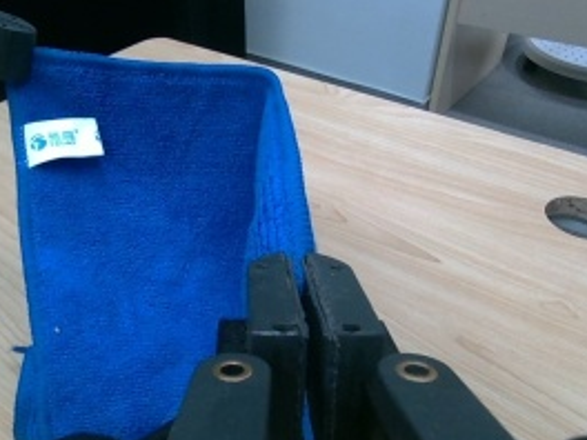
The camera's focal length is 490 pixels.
What is the longest measurement of the white label in meters? Round it.
=> 0.03 metres
Tell me the distance from the viewpoint to the white label. (Unit: meters) Round it.
=> 0.22 metres
